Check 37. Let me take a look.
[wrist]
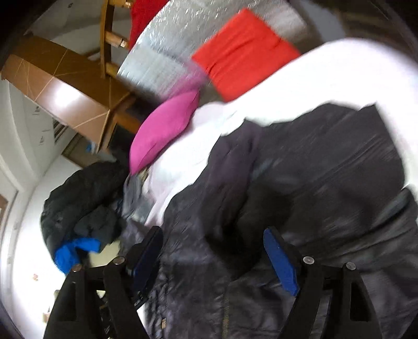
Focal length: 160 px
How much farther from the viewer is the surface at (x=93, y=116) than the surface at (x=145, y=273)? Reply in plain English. It's 668 mm deeper.
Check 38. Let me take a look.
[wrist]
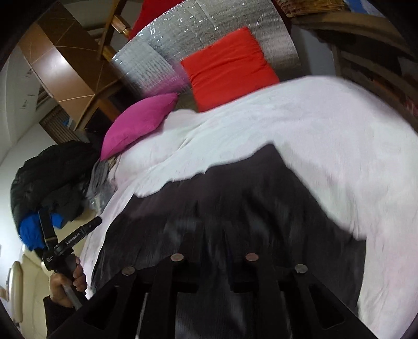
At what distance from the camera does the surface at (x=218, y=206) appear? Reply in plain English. Estimated at 221 mm.
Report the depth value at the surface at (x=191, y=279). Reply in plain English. The depth is 68 mm.
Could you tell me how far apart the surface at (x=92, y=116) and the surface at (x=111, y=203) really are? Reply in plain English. The distance is about 641 mm.
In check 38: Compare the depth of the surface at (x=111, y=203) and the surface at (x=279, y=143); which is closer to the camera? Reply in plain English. The surface at (x=279, y=143) is closest.
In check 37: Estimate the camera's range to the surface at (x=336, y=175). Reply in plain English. The depth is 140 mm.
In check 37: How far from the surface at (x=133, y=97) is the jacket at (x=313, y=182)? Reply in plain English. The distance is about 1066 mm.
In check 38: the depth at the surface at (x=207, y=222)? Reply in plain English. 208 mm or so.
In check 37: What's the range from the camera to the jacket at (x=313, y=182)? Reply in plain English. Depth: 163 mm.
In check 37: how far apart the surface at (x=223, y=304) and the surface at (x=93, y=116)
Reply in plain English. About 1113 mm, straight-line.
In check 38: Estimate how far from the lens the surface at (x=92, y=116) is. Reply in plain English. Roughly 780 mm from the viewpoint.
